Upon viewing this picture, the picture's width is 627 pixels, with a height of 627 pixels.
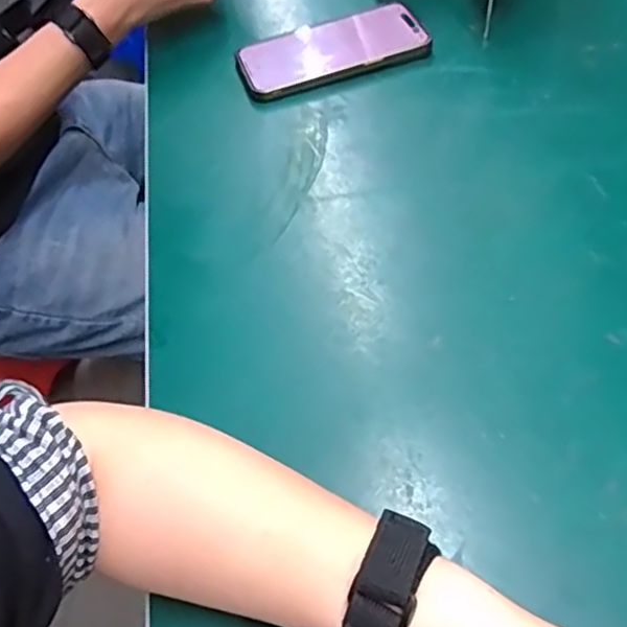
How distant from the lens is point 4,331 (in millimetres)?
704

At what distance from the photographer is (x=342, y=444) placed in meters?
0.376

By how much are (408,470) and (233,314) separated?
0.525ft

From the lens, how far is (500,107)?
543 millimetres

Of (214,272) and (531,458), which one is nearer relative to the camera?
(531,458)

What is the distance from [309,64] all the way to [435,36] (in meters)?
0.122

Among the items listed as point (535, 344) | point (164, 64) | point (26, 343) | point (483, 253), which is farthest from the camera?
point (26, 343)

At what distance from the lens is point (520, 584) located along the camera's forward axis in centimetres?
31.5

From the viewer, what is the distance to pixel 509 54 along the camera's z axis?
593mm

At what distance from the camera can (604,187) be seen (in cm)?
47.0

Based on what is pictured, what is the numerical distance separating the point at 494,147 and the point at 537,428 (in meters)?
0.237

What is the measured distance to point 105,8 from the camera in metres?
0.583

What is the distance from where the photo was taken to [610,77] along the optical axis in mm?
557

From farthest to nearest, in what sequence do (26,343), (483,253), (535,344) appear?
(26,343), (483,253), (535,344)

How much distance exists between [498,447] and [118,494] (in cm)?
19.7

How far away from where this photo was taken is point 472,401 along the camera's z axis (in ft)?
1.234

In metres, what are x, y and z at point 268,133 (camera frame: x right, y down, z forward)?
(-0.037, -0.145, 0.554)

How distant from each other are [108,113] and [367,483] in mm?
645

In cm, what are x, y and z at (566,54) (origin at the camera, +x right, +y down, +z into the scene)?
(21.1, -21.4, 58.1)

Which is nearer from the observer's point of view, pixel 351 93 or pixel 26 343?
pixel 351 93

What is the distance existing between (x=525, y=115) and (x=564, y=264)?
0.523 ft

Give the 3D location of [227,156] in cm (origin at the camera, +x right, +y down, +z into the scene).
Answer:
(-6.8, -12.3, 53.9)

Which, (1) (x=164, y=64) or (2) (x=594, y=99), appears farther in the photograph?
(1) (x=164, y=64)
